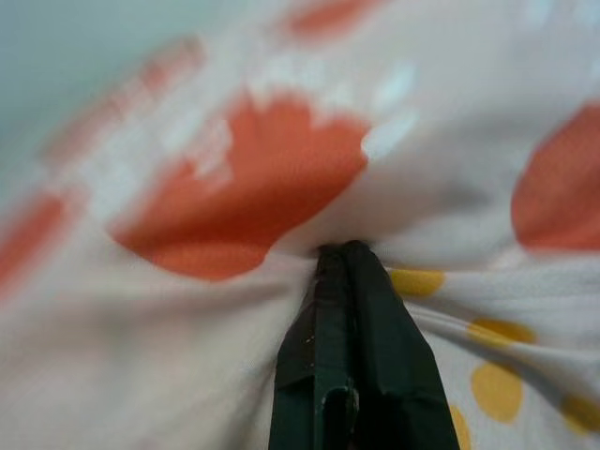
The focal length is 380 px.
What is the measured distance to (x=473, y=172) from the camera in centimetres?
9.5

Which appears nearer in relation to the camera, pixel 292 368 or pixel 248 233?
pixel 292 368

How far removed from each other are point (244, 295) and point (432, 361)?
4.5 centimetres

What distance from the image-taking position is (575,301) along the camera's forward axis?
9.1cm

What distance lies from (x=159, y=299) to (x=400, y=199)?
6.3cm

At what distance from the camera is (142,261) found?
95mm

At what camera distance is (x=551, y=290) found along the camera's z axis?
0.092 m

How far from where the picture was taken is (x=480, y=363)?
91 mm

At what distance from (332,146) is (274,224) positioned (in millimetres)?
23

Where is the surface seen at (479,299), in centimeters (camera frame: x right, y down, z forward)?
(4.3, 1.9, 9.3)

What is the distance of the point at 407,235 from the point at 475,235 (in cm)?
1.7

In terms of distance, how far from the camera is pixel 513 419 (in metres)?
0.085

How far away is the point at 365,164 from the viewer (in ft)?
0.292

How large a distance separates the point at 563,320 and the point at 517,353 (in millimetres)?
14

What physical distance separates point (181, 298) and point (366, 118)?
0.063m

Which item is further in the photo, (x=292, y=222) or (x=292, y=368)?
(x=292, y=222)

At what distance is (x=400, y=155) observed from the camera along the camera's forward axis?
0.090 meters

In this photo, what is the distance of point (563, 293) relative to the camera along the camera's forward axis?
0.299ft

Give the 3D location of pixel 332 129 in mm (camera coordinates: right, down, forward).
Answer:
(7, -23, 95)

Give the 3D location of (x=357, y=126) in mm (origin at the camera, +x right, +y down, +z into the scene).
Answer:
(13, -24, 95)

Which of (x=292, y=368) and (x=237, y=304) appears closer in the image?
(x=292, y=368)
